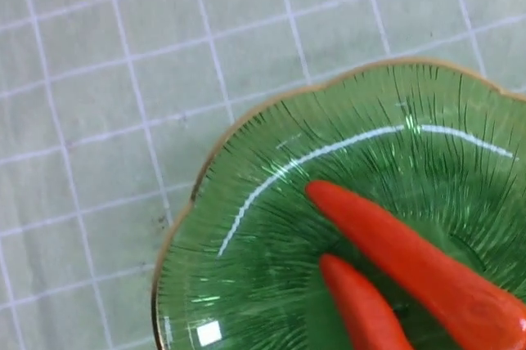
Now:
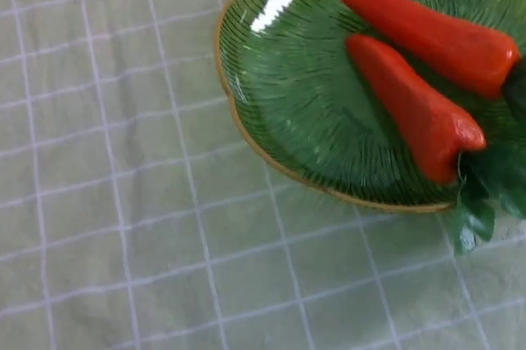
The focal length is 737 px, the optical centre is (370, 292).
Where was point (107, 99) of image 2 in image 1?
[26, 329]
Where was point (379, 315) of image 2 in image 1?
out of view
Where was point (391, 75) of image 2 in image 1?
out of view
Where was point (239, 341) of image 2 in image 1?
out of view
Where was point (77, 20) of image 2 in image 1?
out of view
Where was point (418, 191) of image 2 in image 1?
out of view
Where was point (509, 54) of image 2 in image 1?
[522, 339]
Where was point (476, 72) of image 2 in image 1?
out of view
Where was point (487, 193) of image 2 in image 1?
out of view
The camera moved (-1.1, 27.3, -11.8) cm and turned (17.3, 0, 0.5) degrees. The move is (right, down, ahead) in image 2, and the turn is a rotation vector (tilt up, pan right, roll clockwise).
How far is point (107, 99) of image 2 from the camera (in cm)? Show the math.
Same point in image 1: (26, 329)
Lens distortion: small
With the camera's turn undone = (26, 329) rotated by (-17.3, 0, -0.5) degrees = (5, 566)
Disparity in y = 566 - 99 = 467 px
Pixels from centre = 566 - 292 = 274 px
Depth = (focal length * move down - pixels from centre * move ahead) / disparity = (737 * 27.3 - 274 * (-11.8)) / 467 = (20120.1 - (-3233.2)) / 467 = 23353.3 / 467 = 50.0 cm
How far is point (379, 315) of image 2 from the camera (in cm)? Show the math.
Same point in image 1: out of view, so can't triangulate
Depth by eye: about 42.6 cm
